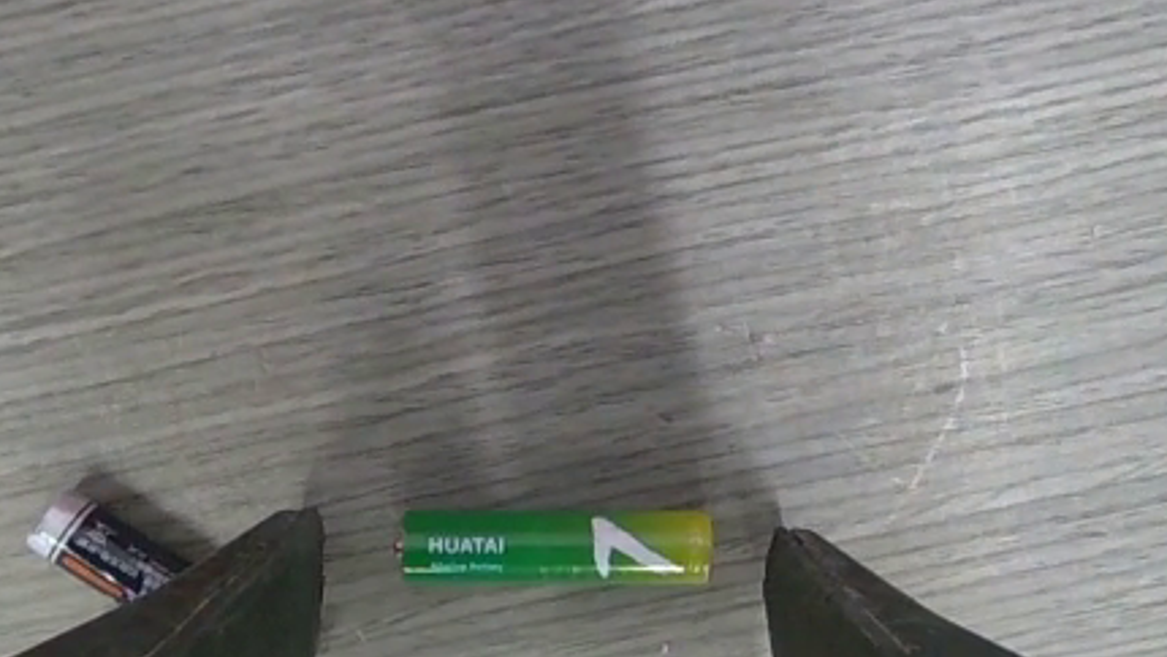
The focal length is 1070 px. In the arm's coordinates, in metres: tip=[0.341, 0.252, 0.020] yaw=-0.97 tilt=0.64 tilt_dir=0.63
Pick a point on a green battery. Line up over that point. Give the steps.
Green battery: at (639, 547)
Spot straight below the gripper: (540, 551)
Error right in the image ≈ 0.013 m
Error up in the image ≈ 0.001 m
Image right, in the arm's axes = (cos(yaw), sin(yaw)) = (cos(-0.97), sin(-0.97)) = (0.565, -0.825)
Image up, in the arm's axes = (-sin(yaw), cos(yaw)) = (0.825, 0.565)
Move = error right × image right + error up × image up = 0.013 × (0.565, -0.825) + 0.001 × (0.825, 0.565) = (0.008, -0.010) m
Goal = tip + move = (0.341, 0.252) + (0.008, -0.010) = (0.349, 0.242) m
Length of the move = √(0.008² + (-0.010)²) = 0.013 m
Lined up before the move (within 0.02 m)? 0.013 < 0.02, so yes
